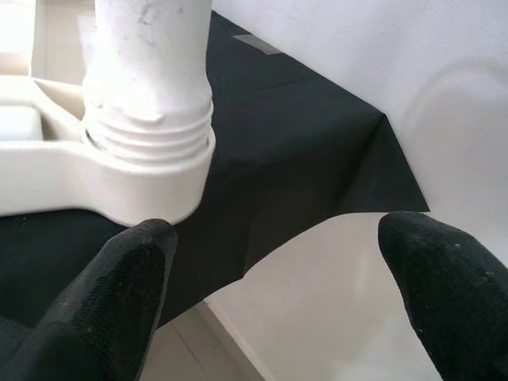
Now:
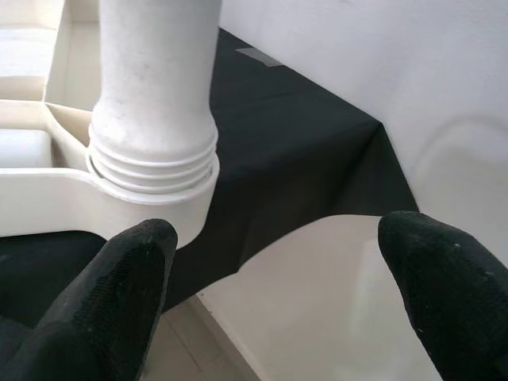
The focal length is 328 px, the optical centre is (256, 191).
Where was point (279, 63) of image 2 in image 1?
[277, 51]
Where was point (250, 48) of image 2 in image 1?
[247, 34]
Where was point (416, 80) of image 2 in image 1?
[423, 68]
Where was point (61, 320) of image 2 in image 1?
on the gripper
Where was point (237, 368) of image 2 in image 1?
[238, 363]
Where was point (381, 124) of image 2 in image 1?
[384, 115]
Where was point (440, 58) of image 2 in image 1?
[450, 43]
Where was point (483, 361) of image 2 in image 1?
on the gripper
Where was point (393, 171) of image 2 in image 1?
[397, 166]
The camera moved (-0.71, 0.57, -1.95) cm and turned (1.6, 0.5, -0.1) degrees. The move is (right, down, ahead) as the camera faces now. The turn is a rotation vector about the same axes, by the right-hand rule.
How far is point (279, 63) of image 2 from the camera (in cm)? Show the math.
In image 1: (277, 51)
Lens distortion: small
Without the rotation = (277, 51) rotated by (-1.6, -0.5, 0.1) degrees = (274, 62)
Disparity in x = 274 − 279 = -5 px, too small to triangulate
Depth ≈ 44.6 cm
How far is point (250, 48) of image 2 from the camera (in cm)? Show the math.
In image 1: (247, 34)
Lens distortion: small
Without the rotation = (247, 34) rotated by (-1.6, -0.5, 0.1) degrees = (245, 45)
Disparity in x = 245 − 250 = -5 px, too small to triangulate
Depth ≈ 47.4 cm
